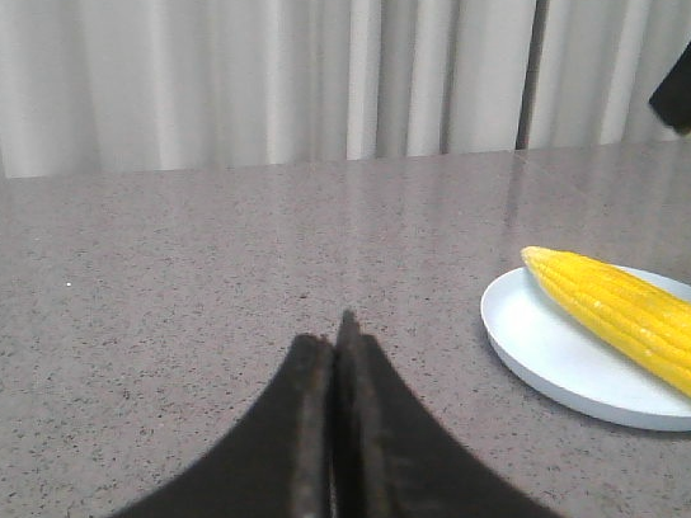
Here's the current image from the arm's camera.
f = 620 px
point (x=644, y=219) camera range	26 inches
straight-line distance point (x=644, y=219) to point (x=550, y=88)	11 inches
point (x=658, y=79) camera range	35 inches
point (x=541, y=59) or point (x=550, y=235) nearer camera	point (x=550, y=235)
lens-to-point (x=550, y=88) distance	34 inches
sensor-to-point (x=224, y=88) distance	30 inches
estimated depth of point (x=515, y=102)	33 inches
